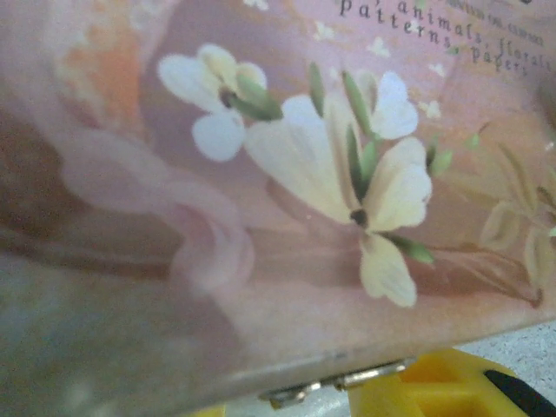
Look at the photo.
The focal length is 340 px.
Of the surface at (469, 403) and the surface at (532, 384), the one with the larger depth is the surface at (532, 384).
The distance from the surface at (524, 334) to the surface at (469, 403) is 0.169 metres.
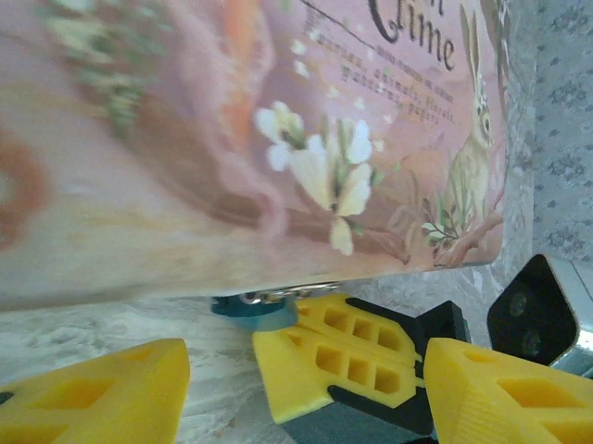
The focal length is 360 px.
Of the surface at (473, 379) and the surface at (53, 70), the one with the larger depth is the surface at (473, 379).
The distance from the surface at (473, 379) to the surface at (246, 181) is 0.056 metres.
